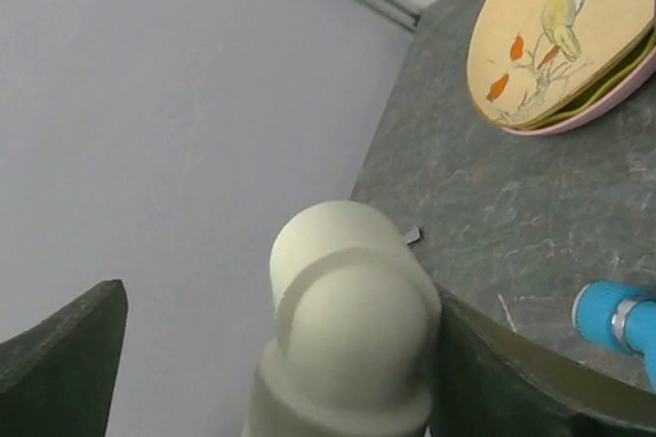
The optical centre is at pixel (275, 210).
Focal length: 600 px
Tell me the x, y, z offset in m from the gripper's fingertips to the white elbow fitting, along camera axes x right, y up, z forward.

(0.015, -0.015, -0.035)

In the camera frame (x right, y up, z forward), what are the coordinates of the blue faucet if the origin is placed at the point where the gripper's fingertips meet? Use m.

(0.186, -0.036, 0.167)

